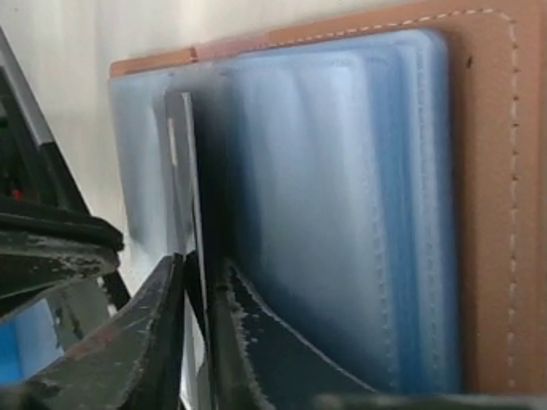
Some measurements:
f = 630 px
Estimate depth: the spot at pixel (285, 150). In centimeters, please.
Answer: About 10.4 centimeters.
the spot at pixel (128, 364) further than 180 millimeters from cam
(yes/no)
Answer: no
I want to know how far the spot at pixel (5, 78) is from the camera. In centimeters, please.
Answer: I'd estimate 44.1 centimeters.
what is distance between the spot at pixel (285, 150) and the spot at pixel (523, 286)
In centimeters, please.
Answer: Close to 4.3 centimeters.
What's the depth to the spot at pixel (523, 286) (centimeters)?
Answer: 7.8 centimeters from the camera.
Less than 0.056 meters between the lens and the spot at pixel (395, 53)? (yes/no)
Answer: no
